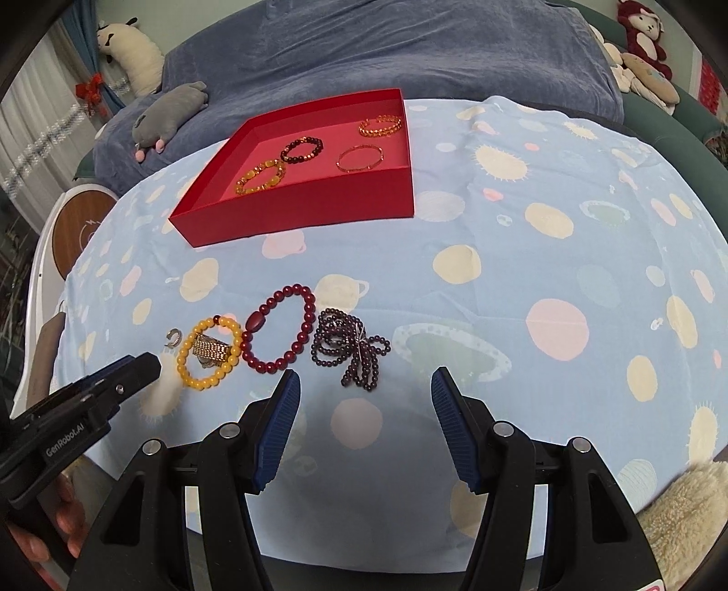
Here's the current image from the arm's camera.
> closest to cam between pixel (323, 448) and pixel (249, 318)?
1: pixel (249, 318)
2: pixel (323, 448)
2
> Say whether pixel (361, 483) sits closer to the lens than pixel (368, 193) does.
1: No
2: Yes
2
> Pixel (399, 243) and pixel (499, 288): which of them is farther from the lens?
1: pixel (399, 243)
2: pixel (499, 288)
1
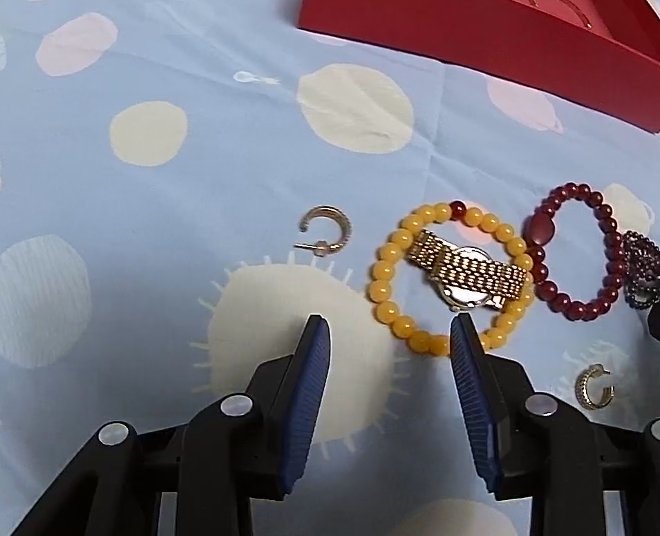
> Say whether pixel (145, 285) sits closer to the lens than pixel (293, 128) does.
1: Yes
2: No
1
> Pixel (412, 98) and pixel (345, 245): which of them is farther from the lens?
1: pixel (345, 245)
2: pixel (412, 98)
2
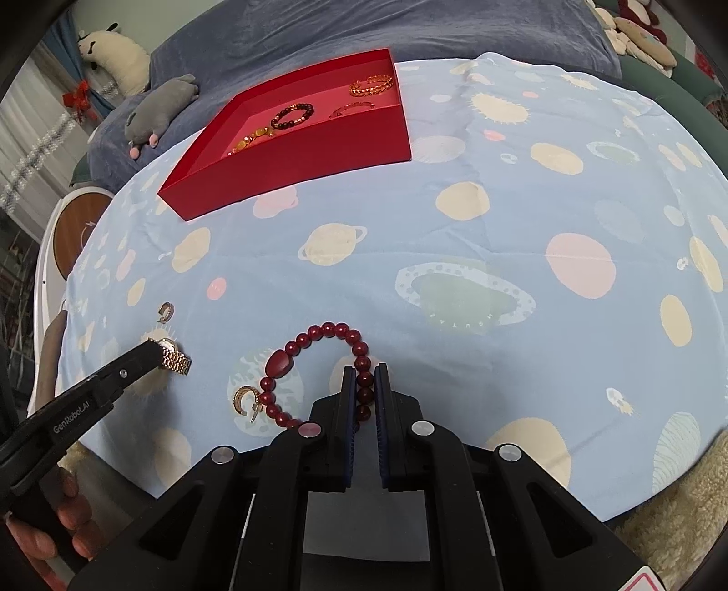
> Say whether pixel (225, 418) sits closer to the lens than pixel (477, 82) does.
1: Yes
2: No
1
> Pixel (583, 313) and pixel (296, 436): which of them is farther from the lens?
1: pixel (296, 436)
2: pixel (583, 313)
2
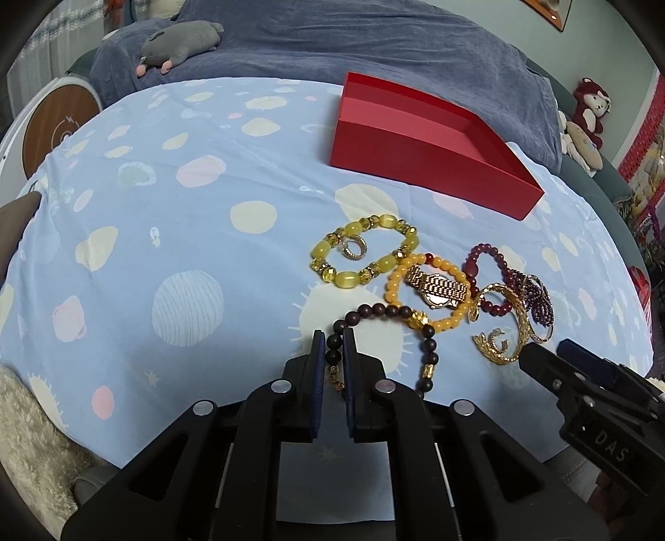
> Say whether pixel (438, 124) sits closer to the lens than pixel (141, 433) does.
1: No
2: Yes
1
> Pixel (333, 338) and pixel (377, 291): which of them is farther from the lens?
1: pixel (333, 338)
2: pixel (377, 291)
2
